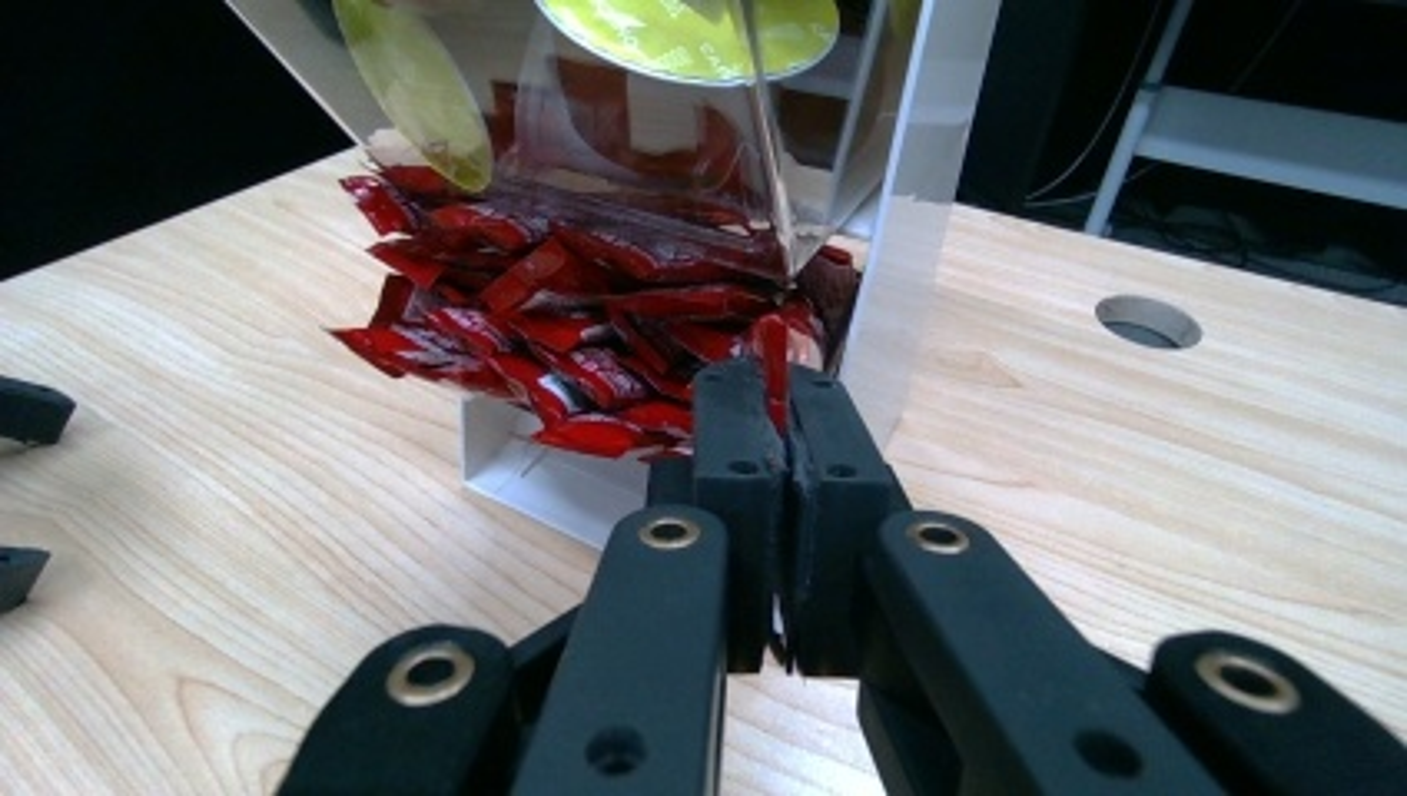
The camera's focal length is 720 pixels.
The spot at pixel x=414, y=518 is 0.0 cm above the work surface.
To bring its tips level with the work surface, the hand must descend 13.1 cm.
